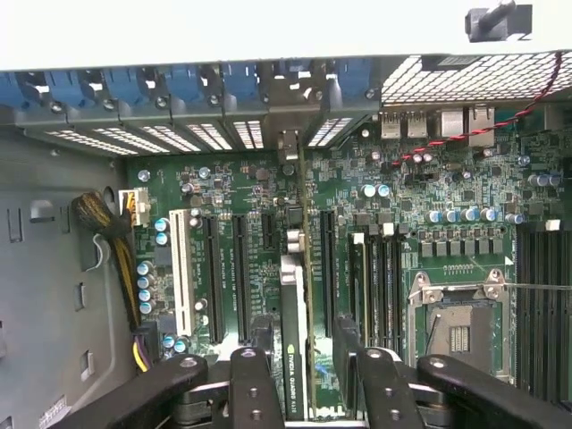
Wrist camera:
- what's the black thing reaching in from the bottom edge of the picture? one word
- gripper
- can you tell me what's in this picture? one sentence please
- it's the inside of an open computer case with a green circuit board, and a black gripper is reaching in from the bottom around an upright card.
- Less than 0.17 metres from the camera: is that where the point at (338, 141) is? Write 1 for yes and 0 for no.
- 0
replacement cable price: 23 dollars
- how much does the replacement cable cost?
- the replacement cable costs 23 dollars.
